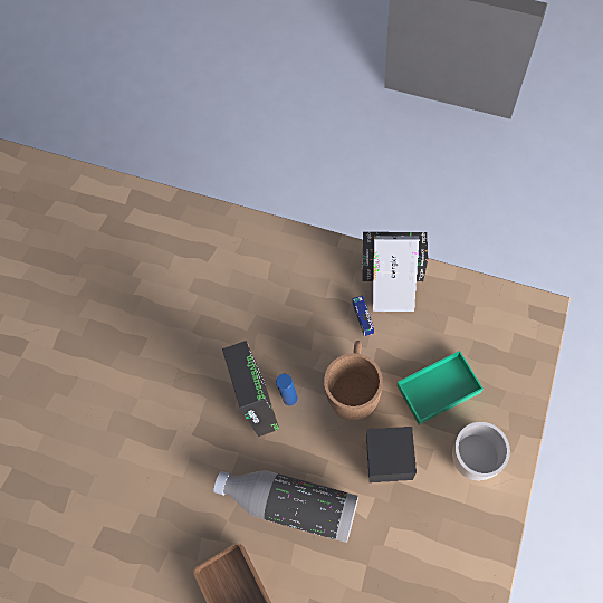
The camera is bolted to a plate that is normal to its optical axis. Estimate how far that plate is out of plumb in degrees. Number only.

65

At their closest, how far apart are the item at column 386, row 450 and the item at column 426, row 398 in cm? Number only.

2

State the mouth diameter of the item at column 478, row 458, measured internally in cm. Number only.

7

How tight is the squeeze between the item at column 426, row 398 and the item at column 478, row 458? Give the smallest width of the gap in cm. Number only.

4

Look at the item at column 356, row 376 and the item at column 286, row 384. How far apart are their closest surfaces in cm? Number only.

4

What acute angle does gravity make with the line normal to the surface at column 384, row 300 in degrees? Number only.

59

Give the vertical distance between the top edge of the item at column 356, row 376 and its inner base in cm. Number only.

7

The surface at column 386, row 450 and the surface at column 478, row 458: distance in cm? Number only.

15

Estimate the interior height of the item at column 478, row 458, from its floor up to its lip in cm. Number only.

5

